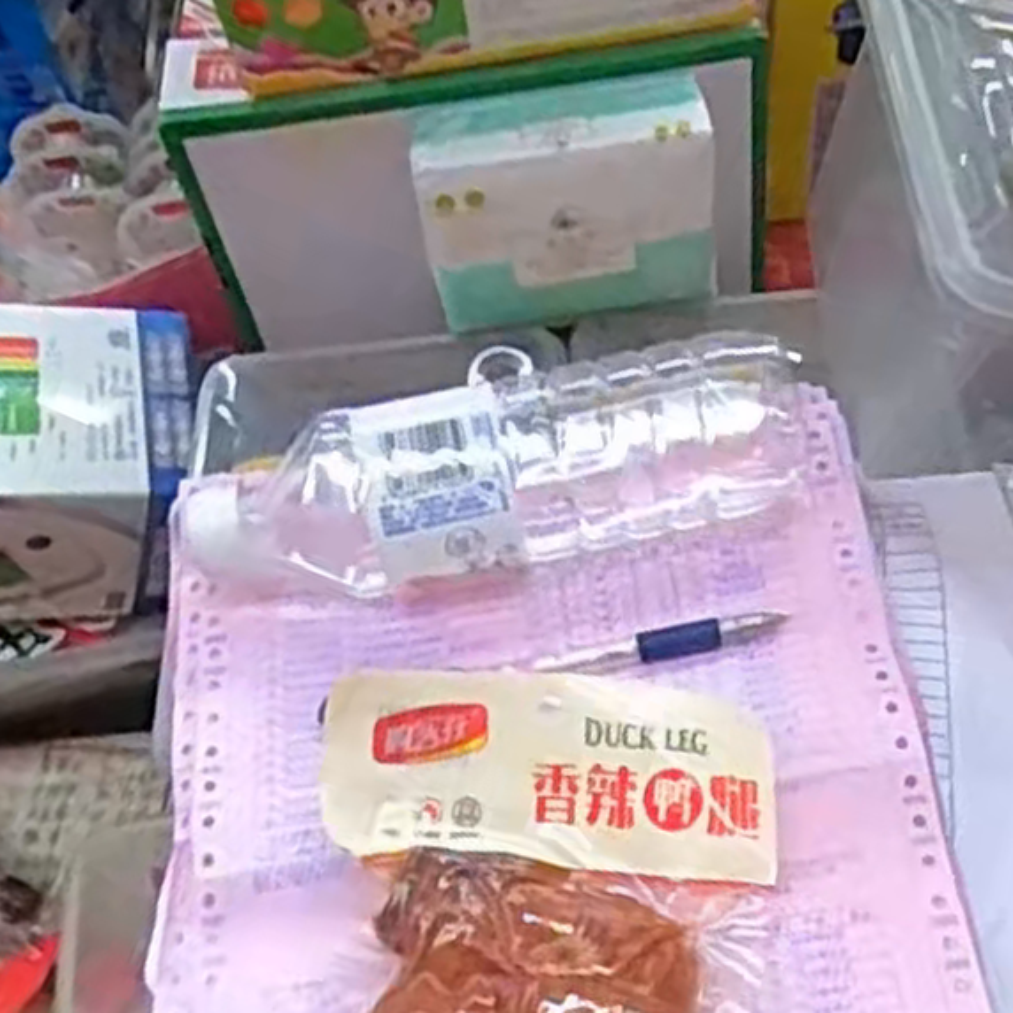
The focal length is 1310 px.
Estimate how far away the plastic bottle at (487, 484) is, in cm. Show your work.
Edge pixels: (176, 542), (794, 415)
True size ≈ 22.1 cm
Size in pixels = √((794 - 176)² + (542 - 415)²) = 631 px
Depth = focal length · true size / size in pixels = 1310 · 22.1 / 631 = 45.9 cm
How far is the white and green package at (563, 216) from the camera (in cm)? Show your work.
Edge pixels: (421, 222), (716, 178)
True size ≈ 12.2 cm
Size in pixels = √((716 - 421)² + (222 - 178)²) = 298 px
Depth = focal length · true size / size in pixels = 1310 · 12.2 / 298 = 53.6 cm
